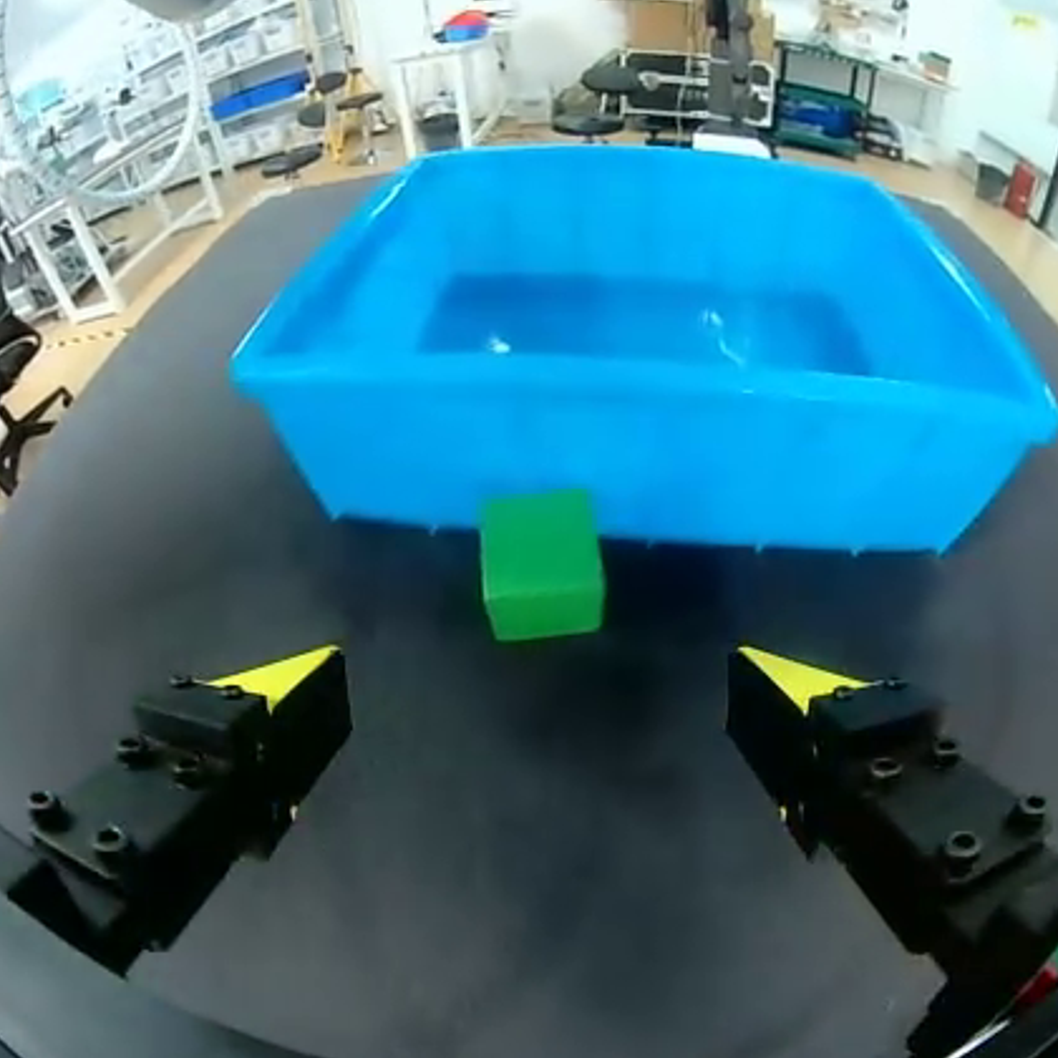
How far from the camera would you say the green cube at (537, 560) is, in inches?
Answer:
The depth is 5 in.
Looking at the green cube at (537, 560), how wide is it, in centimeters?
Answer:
Close to 3 cm.
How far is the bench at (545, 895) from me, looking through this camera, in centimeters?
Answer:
The depth is 10 cm.
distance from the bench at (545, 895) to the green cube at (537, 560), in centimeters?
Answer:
I'd say 9 cm.
